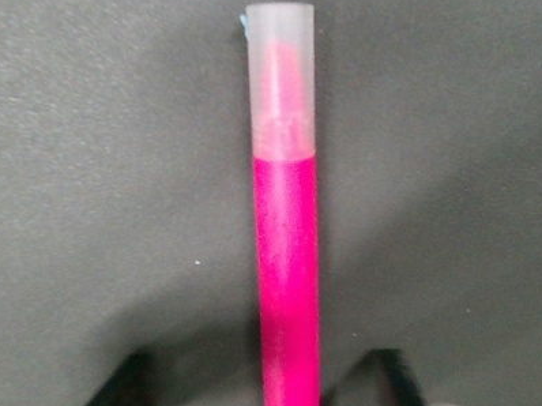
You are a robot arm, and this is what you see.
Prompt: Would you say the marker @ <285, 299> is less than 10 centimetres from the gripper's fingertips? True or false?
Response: True

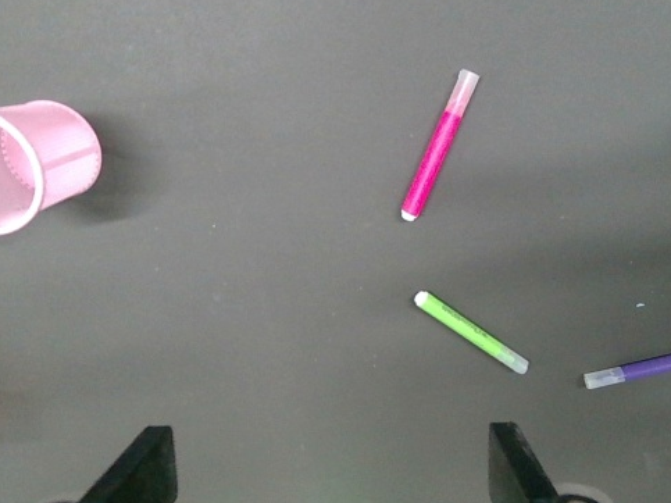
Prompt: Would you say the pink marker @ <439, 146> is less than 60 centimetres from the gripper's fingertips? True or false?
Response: True

